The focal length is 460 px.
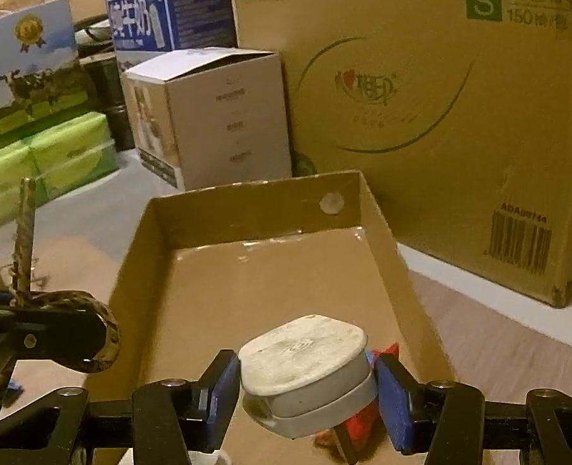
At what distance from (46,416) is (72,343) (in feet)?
0.280

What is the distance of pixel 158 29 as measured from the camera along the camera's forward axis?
1.794 feet

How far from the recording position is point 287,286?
1.386ft

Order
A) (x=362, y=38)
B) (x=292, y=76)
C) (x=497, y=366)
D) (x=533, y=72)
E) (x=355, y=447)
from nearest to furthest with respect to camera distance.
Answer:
1. (x=355, y=447)
2. (x=533, y=72)
3. (x=497, y=366)
4. (x=362, y=38)
5. (x=292, y=76)

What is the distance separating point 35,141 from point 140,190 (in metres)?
0.189

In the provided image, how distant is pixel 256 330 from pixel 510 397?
204mm

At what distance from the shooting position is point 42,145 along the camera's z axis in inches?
24.75

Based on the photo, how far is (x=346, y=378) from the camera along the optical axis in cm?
12.0

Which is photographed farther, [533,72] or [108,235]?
[108,235]

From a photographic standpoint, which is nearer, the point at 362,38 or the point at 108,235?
the point at 362,38

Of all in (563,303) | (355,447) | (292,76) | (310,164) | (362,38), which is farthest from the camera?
(310,164)

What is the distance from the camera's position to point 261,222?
48.0 cm

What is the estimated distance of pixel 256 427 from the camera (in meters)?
0.296

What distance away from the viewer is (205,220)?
1.554ft

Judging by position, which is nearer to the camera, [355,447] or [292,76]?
[355,447]

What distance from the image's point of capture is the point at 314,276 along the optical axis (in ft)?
1.403

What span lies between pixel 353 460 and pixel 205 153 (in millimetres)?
318

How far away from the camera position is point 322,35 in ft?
1.374

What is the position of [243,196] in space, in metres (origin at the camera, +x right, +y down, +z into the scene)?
(-0.042, -0.035, 0.463)

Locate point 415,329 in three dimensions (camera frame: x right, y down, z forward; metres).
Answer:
(0.088, 0.065, 0.307)

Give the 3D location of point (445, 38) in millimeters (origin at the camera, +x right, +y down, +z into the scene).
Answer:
(119, -149, 323)

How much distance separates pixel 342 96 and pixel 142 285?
25.2cm

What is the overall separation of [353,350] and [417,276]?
306 millimetres
